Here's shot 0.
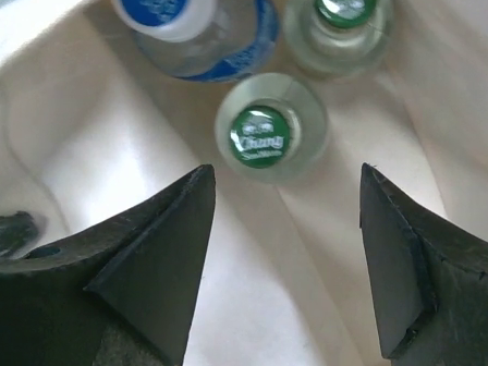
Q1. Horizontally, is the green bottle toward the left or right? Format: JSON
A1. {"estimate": "right"}

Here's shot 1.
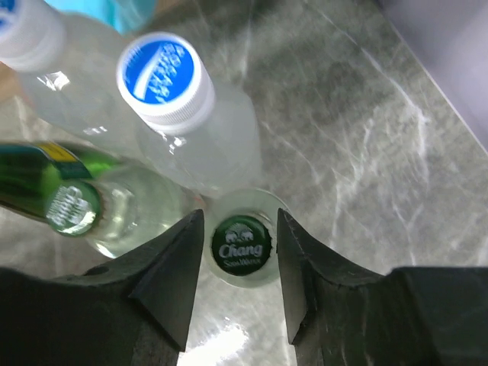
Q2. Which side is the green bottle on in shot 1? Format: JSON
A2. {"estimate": "left"}

